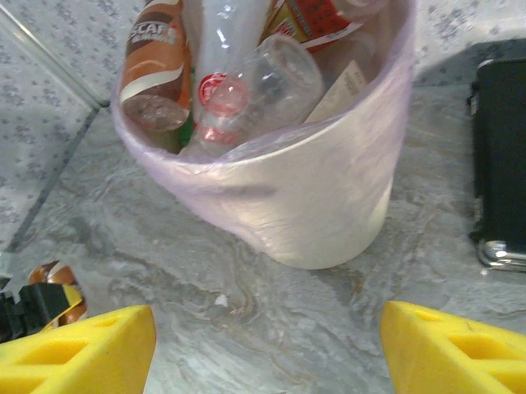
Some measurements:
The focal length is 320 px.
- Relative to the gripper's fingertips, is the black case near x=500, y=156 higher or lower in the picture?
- higher
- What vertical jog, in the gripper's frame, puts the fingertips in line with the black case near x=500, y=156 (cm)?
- down 4.8 cm
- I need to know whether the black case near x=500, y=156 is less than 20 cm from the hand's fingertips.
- no
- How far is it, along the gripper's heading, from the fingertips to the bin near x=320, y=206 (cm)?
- 15.5 cm
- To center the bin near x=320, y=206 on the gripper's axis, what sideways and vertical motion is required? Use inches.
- right 1.7 in, down 1.7 in
